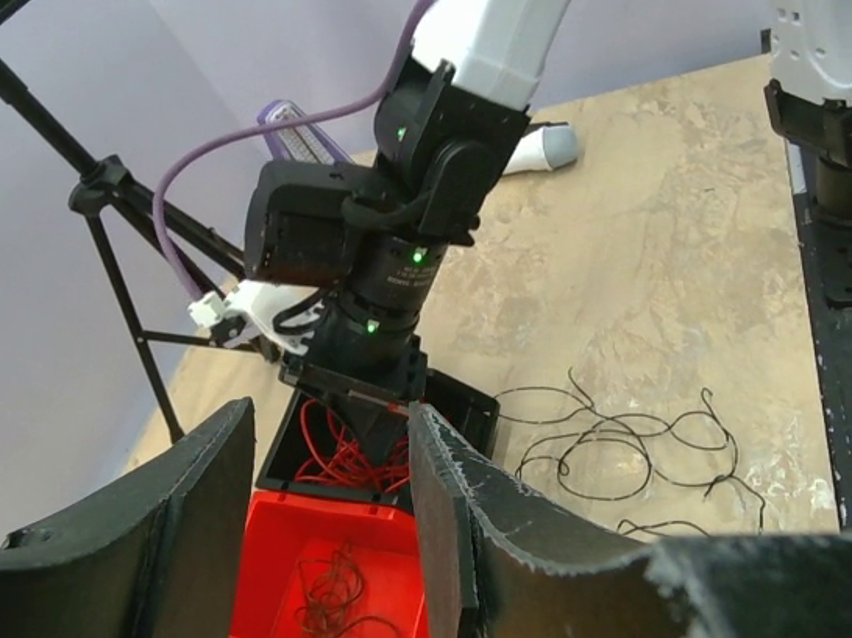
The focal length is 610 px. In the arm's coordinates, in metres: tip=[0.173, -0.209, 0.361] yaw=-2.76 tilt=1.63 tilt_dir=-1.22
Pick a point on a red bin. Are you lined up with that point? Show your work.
Red bin: pixel (283, 546)
Where the gripper would land, going straight down: below the picture
Error right in the picture ≈ -0.236 m
Error up in the picture ≈ 0.145 m
Picture right, in the arm's axes = (cos(yaw), sin(yaw)) = (cos(-2.76), sin(-2.76)) = (-0.928, -0.372)
Picture up, in the arm's axes = (-sin(yaw), cos(yaw)) = (0.372, -0.928)
Move = error right · picture right + error up · picture up = -0.236 · (-0.928, -0.372) + 0.145 · (0.372, -0.928) = (0.273, -0.047) m
New position = tip + move = (0.173, -0.209) + (0.273, -0.047) = (0.446, -0.256) m
Length of the move = √(0.273² + (-0.047)²) = 0.277 m
Lined up (within 0.02 m)? 0.277 ≥ 0.02, so no
